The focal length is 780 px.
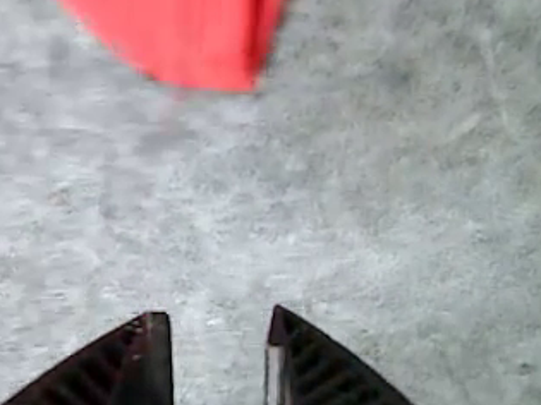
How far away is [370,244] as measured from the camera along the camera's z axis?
0.558 ft

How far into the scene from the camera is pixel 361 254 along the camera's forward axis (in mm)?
171

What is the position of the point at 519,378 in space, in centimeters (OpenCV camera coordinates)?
(5.6, 4.0, 18.4)

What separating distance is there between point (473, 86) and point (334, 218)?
0.126ft

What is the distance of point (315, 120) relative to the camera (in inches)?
6.30

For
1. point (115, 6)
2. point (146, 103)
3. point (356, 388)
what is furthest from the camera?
point (146, 103)

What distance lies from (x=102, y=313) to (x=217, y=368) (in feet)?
0.096

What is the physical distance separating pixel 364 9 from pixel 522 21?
1.21 inches

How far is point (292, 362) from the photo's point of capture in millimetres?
117

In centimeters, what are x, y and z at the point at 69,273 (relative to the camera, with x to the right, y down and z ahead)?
(-4.4, 1.6, 16.8)

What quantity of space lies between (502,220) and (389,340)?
36mm

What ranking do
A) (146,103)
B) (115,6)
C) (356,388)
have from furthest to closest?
1. (146,103)
2. (115,6)
3. (356,388)

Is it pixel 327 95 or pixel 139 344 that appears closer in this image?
pixel 139 344

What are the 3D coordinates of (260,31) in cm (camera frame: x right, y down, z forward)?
(-0.2, -3.1, 14.5)

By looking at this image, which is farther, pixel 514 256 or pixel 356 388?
pixel 514 256

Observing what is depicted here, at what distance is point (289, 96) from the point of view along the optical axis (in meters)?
0.158

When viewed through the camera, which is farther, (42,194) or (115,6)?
(42,194)

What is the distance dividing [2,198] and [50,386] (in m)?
0.066

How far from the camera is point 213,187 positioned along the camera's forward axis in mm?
163

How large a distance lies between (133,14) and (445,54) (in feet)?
0.205

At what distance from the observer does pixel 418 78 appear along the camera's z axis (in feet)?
0.522

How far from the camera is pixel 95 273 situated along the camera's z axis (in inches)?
6.61

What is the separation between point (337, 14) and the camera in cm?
15.4
